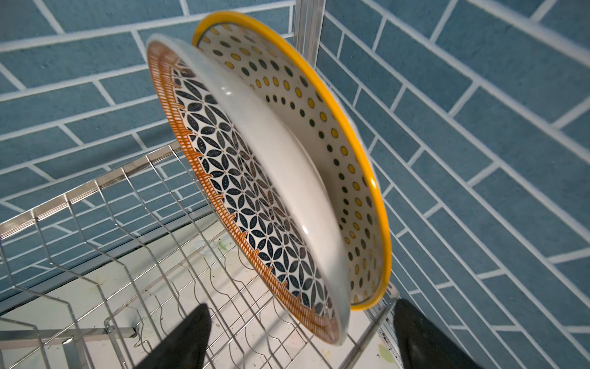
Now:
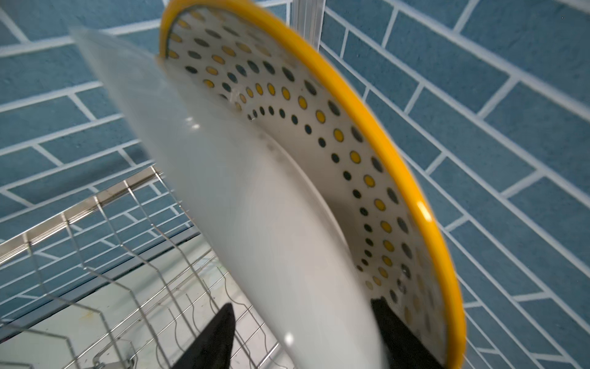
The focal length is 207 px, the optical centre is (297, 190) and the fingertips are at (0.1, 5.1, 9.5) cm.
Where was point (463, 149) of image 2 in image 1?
[437, 143]
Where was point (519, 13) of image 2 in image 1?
[479, 29]
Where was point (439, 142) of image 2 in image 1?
[419, 137]
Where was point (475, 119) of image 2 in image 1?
[447, 117]
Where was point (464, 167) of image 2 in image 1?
[438, 159]
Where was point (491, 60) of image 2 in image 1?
[458, 67]
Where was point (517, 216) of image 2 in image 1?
[479, 202]
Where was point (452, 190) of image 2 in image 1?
[429, 180]
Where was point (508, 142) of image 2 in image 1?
[472, 137]
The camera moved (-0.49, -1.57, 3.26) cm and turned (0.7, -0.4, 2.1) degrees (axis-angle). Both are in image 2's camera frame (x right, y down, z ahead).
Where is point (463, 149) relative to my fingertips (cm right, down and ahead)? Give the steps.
Match in image 1: (437, 143)
Lens distortion: small
Without the rotation = (437, 143) rotated by (-0.7, 0.4, -2.1) degrees = (437, 140)
Shift in x = 437 − 463 = -26 px
Pixels from centre = 437 − 297 = 140 px
Depth = (focal length × move right − pixels from centre × move ahead) / shift = (207 × (-0.49) − 140 × 3.26) / (-26) = (-101.43 − 456.4) / (-26) = -557.83 / (-26) = 21.5 cm
Right of the camera ≈ 17.3 cm
Down from the camera ≈ -4.0 cm
Offset = (right, down, depth) − fingertips = (17.3, -4.0, 21.5) − (0.1, 5.1, 9.5) = (17.2, -9.1, 12.0) cm
Between the fingers? no
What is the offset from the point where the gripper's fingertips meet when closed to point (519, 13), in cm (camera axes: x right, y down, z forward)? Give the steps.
Match in image 1: (479, 29)
Lens distortion: small
Without the rotation = (479, 29) rotated by (-0.7, 0.4, -2.1) degrees = (474, 26)
Shift in x = 474 − 519 = -45 px
Pixels from centre = 474 − 297 = 177 px
Depth = (focal length × move right − pixels from centre × move ahead) / shift = (207 × (-0.49) − 177 × 3.26) / (-45) = (-101.43 − 577.02) / (-45) = -678.45 / (-45) = 15.1 cm
Right of the camera ≈ 16.2 cm
Down from the camera ≈ -12.1 cm
Offset = (right, down, depth) − fingertips = (16.2, -12.1, 15.1) − (0.1, 5.1, 9.5) = (16.1, -17.2, 5.6) cm
Between the fingers? no
